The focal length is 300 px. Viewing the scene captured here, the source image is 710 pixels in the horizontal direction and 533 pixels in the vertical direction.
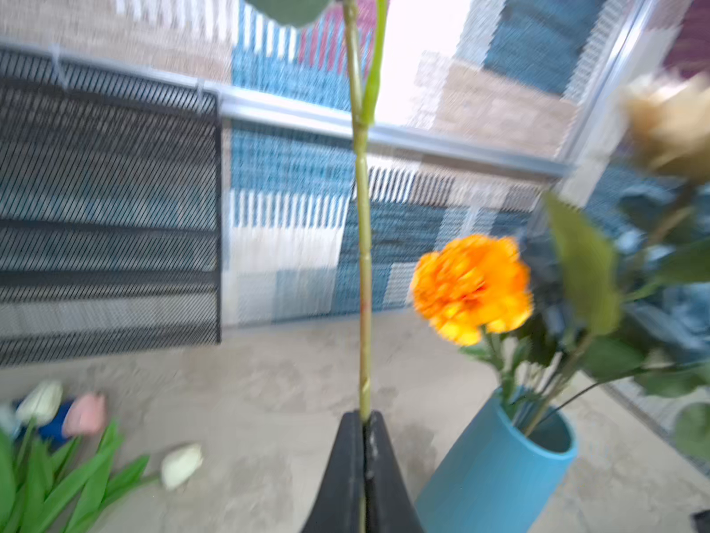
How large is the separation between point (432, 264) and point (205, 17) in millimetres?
405

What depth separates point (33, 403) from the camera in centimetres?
34.7

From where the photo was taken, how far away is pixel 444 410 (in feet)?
1.717

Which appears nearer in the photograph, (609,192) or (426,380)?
(426,380)

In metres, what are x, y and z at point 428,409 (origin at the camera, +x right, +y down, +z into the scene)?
(0.126, 0.230, 0.516)

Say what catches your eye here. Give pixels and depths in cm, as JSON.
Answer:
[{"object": "vase", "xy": [496, 475], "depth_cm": 26.1}]

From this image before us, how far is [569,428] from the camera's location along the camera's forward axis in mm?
264

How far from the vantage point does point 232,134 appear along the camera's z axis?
0.449 meters

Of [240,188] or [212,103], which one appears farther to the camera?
[240,188]

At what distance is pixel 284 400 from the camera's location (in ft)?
1.571

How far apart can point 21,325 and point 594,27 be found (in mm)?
1124

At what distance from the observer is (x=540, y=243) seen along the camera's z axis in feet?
0.800

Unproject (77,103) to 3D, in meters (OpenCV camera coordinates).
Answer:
(-0.328, -0.181, 0.354)

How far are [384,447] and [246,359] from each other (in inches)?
19.85

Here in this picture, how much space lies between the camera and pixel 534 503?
258 millimetres

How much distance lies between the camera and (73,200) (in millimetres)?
408

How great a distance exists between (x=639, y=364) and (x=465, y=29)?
1.737 feet

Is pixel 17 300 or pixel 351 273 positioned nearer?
pixel 17 300
